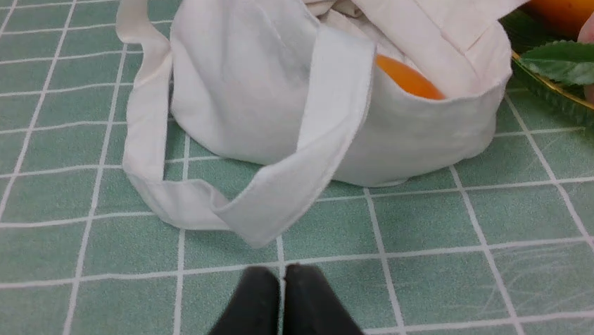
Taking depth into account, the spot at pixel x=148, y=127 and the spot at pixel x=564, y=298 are 23 cm apart.
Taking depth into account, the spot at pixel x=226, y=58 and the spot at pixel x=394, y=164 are 9 cm apart.
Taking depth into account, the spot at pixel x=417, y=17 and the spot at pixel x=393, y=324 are 20 cm apart.
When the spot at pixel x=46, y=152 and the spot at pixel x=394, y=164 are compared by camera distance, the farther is the spot at pixel x=46, y=152.
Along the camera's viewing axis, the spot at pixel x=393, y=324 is 27 cm out.
